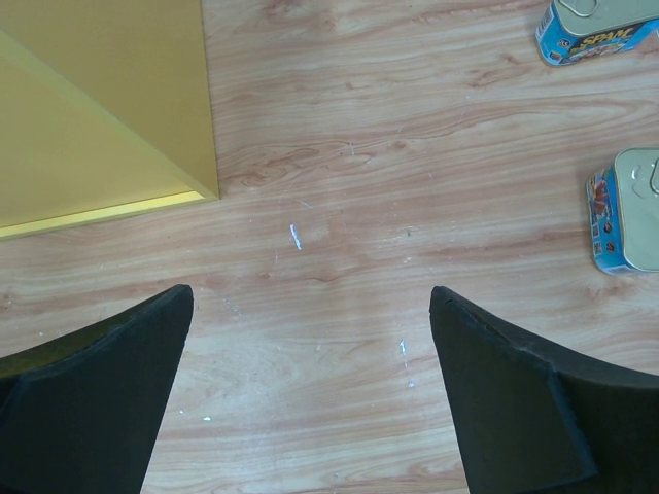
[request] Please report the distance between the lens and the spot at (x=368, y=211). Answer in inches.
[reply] The depth is 15.1 in.
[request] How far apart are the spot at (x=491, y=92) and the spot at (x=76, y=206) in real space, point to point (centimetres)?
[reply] Straight line: 42.0 cm.
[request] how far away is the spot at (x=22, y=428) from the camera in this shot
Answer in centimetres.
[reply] It's 6.7 cm away.
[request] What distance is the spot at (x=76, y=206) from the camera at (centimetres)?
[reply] The depth is 38.4 cm.
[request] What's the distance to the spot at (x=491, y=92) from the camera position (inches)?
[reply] Looks like 15.4 in.
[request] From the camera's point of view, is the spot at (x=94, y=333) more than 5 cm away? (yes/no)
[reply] Yes
